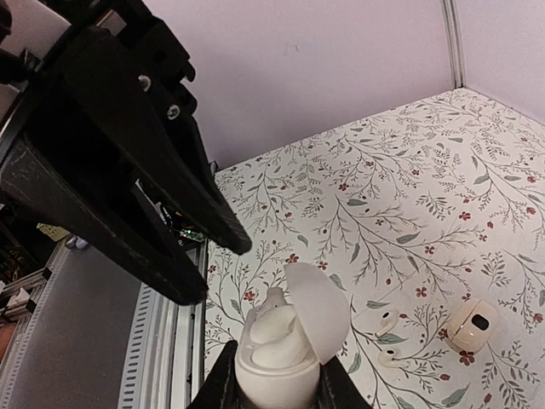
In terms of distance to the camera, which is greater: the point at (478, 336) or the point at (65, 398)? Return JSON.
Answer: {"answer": "point at (65, 398)"}
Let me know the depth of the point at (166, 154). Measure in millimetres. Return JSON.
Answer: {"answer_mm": 73}
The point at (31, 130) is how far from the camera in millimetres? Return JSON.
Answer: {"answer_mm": 65}
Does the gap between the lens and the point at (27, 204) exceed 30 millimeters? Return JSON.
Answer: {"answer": true}
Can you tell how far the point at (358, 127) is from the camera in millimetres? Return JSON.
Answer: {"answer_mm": 630}
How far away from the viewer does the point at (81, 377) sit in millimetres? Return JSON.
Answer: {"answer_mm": 327}
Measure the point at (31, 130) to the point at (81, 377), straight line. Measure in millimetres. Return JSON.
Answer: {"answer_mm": 454}
